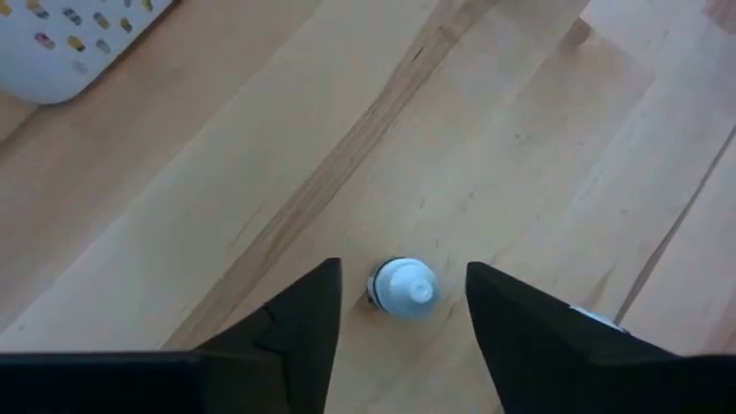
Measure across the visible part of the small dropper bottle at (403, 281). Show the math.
Real span ≈ 1.6 cm
Endpoints: (403, 258), (403, 317)
Span in the image = 317 - 258 = 59 px
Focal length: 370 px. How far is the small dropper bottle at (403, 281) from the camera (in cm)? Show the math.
Distance from the camera = focal length · real span / span in the image = 370 · 1.6 / 59 = 10.0 cm
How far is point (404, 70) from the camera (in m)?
0.153
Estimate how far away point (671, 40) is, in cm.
16.8
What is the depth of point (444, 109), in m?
0.152
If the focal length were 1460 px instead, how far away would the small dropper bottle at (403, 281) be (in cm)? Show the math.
Distance from the camera = focal length · real span / span in the image = 1460 · 1.6 / 59 = 39.6 cm
